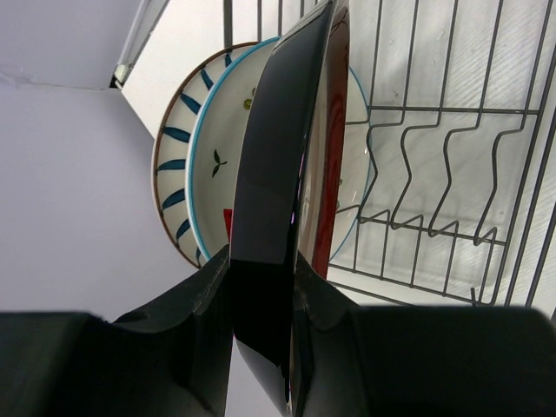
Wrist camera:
Input: Work out how far point (410, 303) is from the camera's viewpoint. A rough figure will do. Tell me briefly.
Output: Looks like 37cm.
Input: So how far away from us is point (514, 262) in this picture? A rough figure will do. Tell me briefly.
Output: About 31cm.
Input: Check: point (366, 207) nearer than 20cm to camera? (Y/N)
Output: N
Input: Please compare point (208, 388) and point (199, 192) and say which is nearer to the camera. Tell me briefly.
Output: Looks like point (208, 388).
Input: So how far is point (134, 270) from point (199, 192)? A rough figure will do. Tell me briefly.
Output: About 26cm apart.
Input: Estimate how far from the lens point (134, 270) is. A rough figure will do. Tell me briefly.
Output: 42cm from the camera.
Input: Quick one: depth of point (428, 80)? A rough figure will do. Tell me briefly.
Output: About 30cm from the camera.
